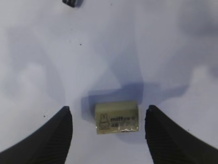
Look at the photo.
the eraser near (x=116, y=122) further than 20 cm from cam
no
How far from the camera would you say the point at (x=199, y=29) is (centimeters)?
It's about 11.0 cm away.
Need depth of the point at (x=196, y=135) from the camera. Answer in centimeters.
Depth: 14.2 cm.
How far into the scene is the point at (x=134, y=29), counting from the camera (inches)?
I'd say 4.4 in.
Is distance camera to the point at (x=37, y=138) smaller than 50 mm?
no
